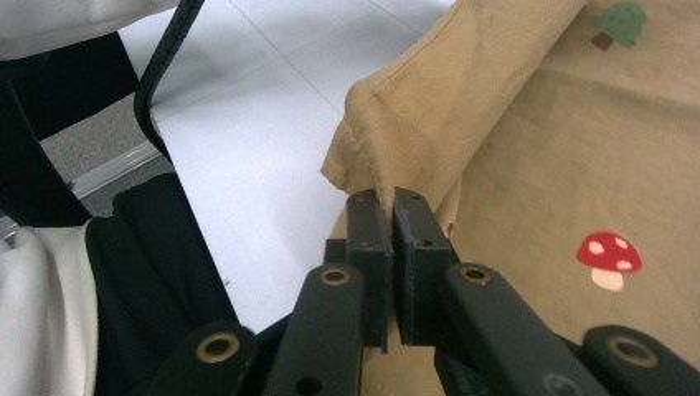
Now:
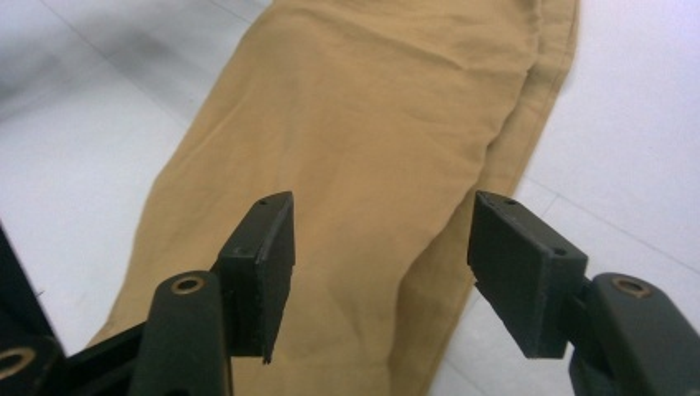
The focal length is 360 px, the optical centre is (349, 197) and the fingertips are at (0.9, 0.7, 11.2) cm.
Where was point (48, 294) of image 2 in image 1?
[235, 287]
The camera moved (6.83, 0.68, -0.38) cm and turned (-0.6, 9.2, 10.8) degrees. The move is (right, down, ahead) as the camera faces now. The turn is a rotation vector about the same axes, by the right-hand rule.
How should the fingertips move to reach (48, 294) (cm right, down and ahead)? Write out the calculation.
In image 1: (235, 287)
Lens distortion: small
With the camera's turn undone = (235, 287) rotated by (0.6, -9.2, -10.8) degrees = (189, 315)
Shift in x = 189 - 48 = 141 px
Pixels from centre = 189 - 349 = -160 px
Depth = (focal length × move right - pixels from centre × move ahead) / shift = (360 × 6.83 - (-160) × (-0.38)) / 141 = (2458.8 - 60.8) / 141 = 2398 / 141 = 17.0 cm
Right of the camera ≈ -14.4 cm
Down from the camera ≈ 4.6 cm
Offset = (right, down, depth) - fingertips = (-14.4, 4.6, 17.0) - (0.9, 0.7, 11.2) = (-15.3, 3.9, 5.8) cm
Between the fingers? no
